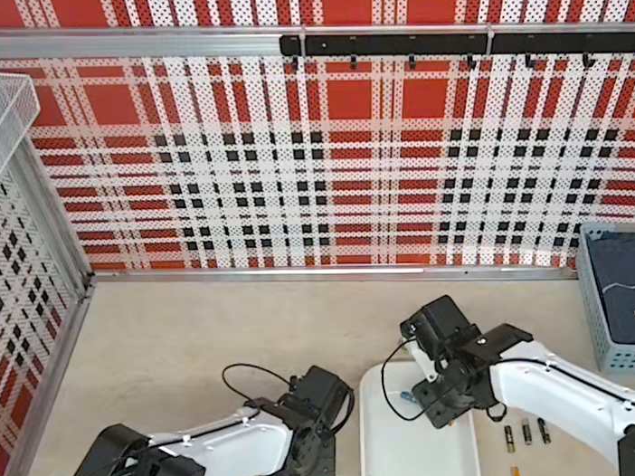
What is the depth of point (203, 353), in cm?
112.0
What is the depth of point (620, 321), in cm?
105.5
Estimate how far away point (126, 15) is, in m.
0.901
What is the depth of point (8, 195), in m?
1.062
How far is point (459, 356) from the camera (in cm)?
72.3
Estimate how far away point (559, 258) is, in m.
1.279
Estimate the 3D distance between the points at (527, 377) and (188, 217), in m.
0.773
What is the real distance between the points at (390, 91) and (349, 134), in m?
0.099
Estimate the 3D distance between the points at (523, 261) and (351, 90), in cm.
48.3
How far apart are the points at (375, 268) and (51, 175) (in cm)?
58.9
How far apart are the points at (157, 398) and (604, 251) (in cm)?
81.4
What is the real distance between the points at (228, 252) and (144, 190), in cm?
19.8
